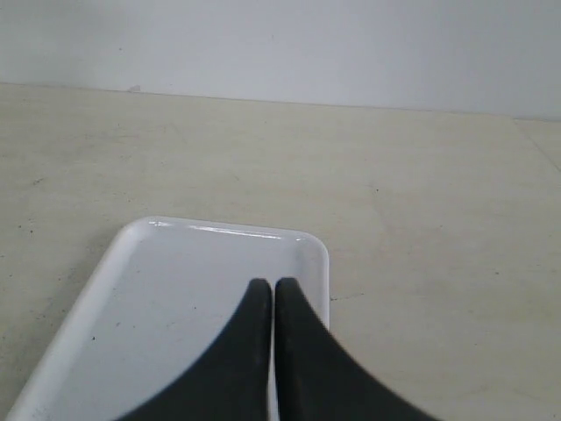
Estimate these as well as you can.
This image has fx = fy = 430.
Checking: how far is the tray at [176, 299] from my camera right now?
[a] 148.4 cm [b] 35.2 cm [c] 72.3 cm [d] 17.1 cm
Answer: b
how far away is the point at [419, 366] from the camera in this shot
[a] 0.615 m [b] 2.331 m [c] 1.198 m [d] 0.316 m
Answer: d
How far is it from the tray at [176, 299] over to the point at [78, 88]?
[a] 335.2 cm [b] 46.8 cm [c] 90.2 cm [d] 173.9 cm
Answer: b
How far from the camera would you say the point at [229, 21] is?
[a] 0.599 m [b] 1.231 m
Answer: a
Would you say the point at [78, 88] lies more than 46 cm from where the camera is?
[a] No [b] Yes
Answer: b
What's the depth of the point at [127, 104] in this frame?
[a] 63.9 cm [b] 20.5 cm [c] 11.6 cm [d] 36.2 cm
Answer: a
